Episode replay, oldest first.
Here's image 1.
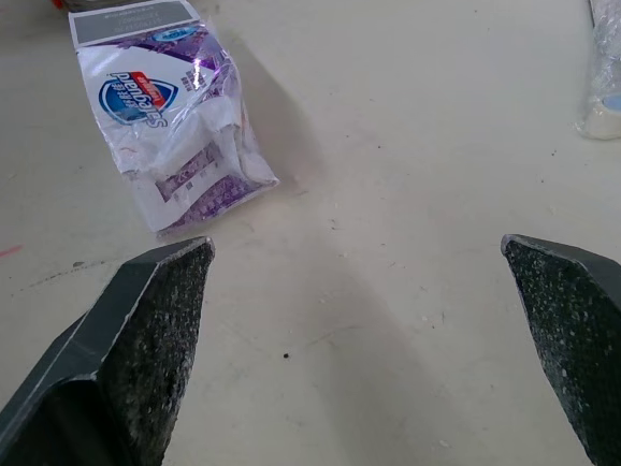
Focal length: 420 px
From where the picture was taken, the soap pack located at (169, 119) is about 16.2 cm away.
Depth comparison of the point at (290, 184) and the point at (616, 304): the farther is the point at (290, 184).
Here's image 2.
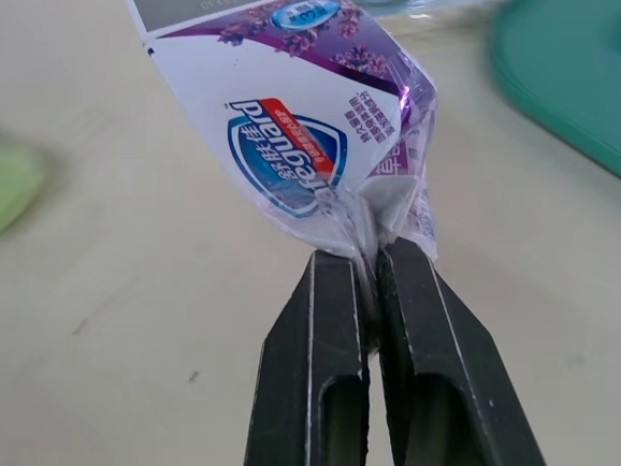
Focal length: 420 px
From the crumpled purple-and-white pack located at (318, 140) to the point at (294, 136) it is 0.6 cm.
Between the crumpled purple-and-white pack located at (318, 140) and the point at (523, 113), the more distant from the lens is the point at (523, 113).
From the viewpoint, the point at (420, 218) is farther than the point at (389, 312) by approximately 3.3 cm.
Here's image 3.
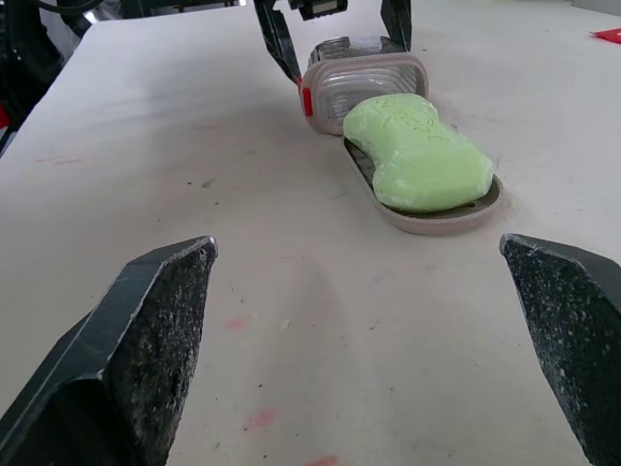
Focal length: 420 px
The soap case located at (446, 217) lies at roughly 16.6 cm from the camera.
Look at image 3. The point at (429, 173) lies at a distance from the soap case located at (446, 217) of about 1.9 cm.
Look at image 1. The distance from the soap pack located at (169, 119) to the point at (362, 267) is 9.3 cm.
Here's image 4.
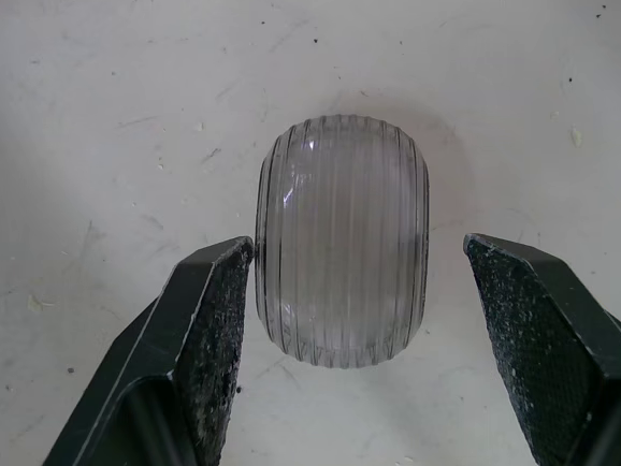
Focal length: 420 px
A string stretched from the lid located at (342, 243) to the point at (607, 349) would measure 5.3 cm.
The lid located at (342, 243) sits 9.5 cm from the camera.
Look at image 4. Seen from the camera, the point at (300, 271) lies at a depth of 9.7 cm.
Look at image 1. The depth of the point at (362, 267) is 15.5 cm.
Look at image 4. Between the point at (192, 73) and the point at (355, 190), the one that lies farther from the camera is the point at (192, 73).
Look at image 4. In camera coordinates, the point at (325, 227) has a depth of 9.6 cm.
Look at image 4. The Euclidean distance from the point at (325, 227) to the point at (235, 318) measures 2.8 cm.
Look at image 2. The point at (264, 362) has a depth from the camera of 6.4 cm.
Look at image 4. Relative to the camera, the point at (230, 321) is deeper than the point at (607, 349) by 2.3 cm.
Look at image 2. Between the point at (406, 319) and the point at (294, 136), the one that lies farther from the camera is the point at (294, 136).
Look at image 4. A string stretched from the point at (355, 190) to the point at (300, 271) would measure 2.2 cm.
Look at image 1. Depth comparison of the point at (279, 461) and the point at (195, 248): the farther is the point at (279, 461).
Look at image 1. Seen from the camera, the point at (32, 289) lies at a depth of 15.4 cm.
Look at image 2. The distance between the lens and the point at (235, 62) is 12.0 cm.
